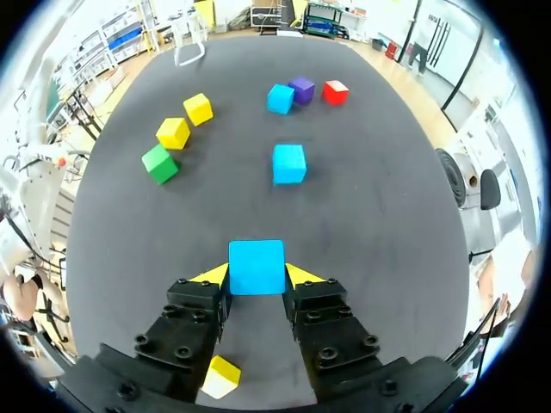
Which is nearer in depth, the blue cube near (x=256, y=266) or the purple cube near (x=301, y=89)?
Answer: blue cube
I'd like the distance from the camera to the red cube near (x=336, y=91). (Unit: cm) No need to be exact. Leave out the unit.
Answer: 23
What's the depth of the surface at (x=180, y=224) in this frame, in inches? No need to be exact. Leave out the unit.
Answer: 7
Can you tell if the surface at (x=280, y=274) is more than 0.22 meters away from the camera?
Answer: nope
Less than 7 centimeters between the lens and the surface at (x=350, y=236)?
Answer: nope
